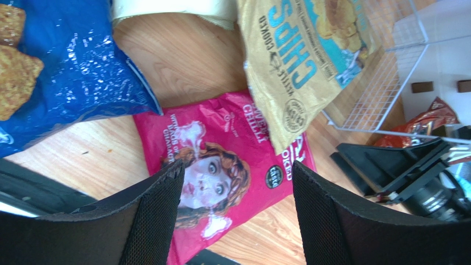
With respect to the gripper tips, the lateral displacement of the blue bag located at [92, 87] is 12.4 cm to the left.
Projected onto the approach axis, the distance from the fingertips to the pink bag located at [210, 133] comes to 10.4 cm.
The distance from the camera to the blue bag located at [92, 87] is 20.0 cm.
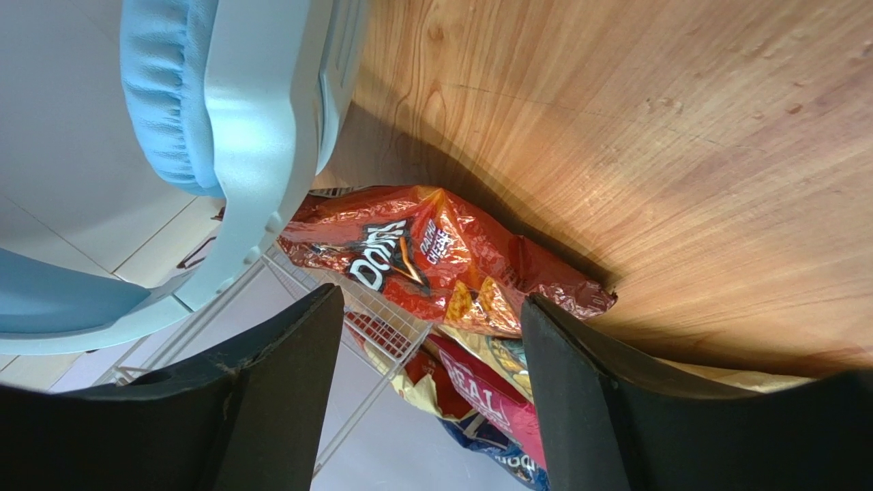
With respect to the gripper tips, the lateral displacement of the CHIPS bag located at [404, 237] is 1.7 cm to the left.
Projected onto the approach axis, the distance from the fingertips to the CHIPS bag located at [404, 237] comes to 10.4 cm.
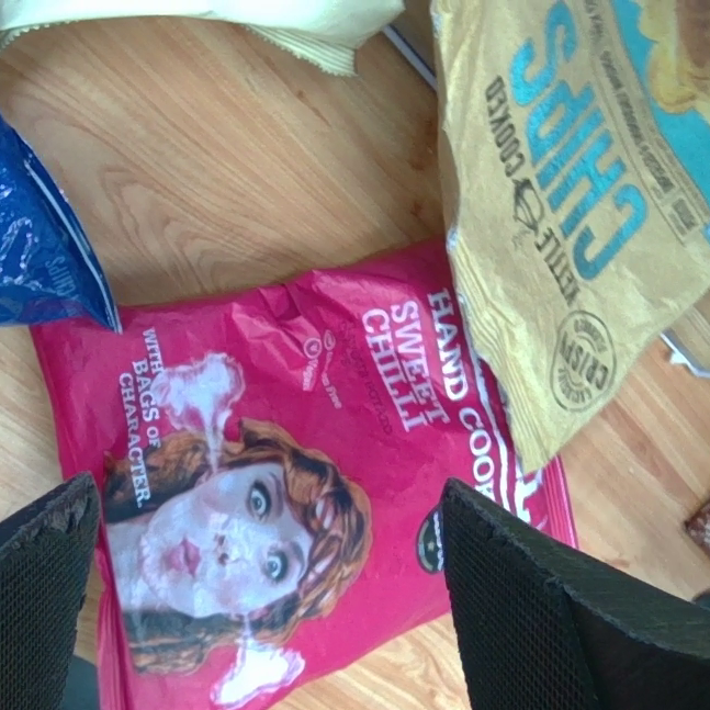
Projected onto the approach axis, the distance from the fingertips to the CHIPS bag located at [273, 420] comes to 9.6 cm.
